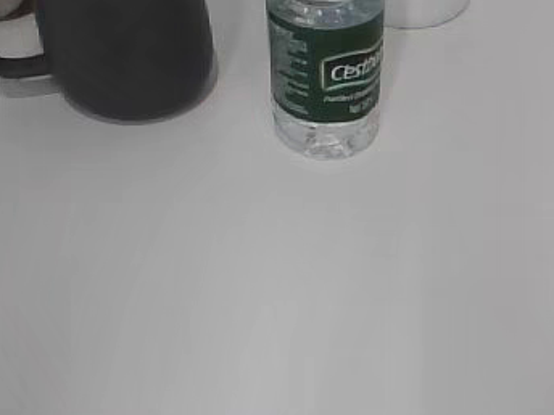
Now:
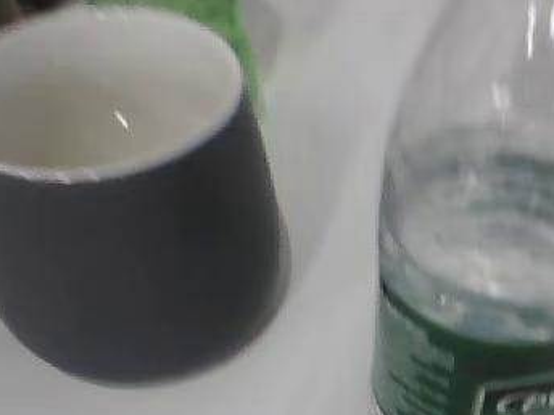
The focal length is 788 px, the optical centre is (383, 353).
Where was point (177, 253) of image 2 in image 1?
[163, 25]
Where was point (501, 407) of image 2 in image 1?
[333, 74]
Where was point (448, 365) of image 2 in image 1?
[304, 50]
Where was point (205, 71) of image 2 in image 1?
out of view
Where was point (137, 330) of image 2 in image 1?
[144, 76]
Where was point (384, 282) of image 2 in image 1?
[271, 12]
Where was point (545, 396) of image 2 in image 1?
[354, 67]
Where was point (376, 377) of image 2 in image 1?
[275, 85]
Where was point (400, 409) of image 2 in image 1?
[287, 93]
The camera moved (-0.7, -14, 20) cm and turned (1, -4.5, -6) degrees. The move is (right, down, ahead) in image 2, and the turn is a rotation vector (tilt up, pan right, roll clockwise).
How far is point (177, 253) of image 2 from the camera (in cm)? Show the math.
Match in image 1: (163, 25)
Lens distortion: small
With the camera's turn undone = (163, 25) rotated by (-1, 4.5, 6) degrees = (263, 29)
Disparity in y = 29 − 253 = -224 px
Pixels from centre = 29 − 353 = -324 px
Depth = (focal length × move down − pixels from centre × move ahead) ÷ disparity = (788 × (-14) − (-324) × 20) ÷ (-224) = (-11032 − (-6480)) ÷ (-224) = -4552 ÷ (-224) = 20.3 cm
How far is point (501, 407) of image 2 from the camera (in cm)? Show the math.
Match in image 1: (333, 74)
Lens distortion: small
With the camera's turn undone = (333, 74) rotated by (-1, 4.5, 6) degrees = (423, 89)
Disparity in y = 89 − 407 = -318 px
Pixels from centre = 89 − 353 = -264 px
Depth = (focal length × move down − pixels from centre × move ahead) ÷ disparity = (788 × (-14) − (-264) × 20) ÷ (-318) = (-11032 − (-5280)) ÷ (-318) = -5752 ÷ (-318) = 18.1 cm
